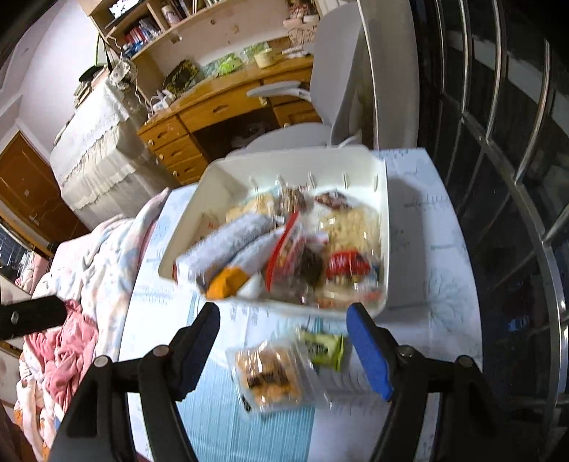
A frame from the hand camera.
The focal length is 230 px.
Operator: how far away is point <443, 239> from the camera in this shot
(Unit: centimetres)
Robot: It's about 28.2 cm away.
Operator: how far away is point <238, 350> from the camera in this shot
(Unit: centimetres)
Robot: It's about 28.9 cm away.
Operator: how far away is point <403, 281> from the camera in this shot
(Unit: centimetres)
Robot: It's about 27.2 cm away.
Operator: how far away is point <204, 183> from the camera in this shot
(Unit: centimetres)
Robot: It's about 39.9 cm away.
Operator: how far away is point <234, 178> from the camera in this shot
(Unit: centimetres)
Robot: It's about 45.6 cm away.
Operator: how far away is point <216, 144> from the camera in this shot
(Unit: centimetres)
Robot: It's about 139.3 cm away.
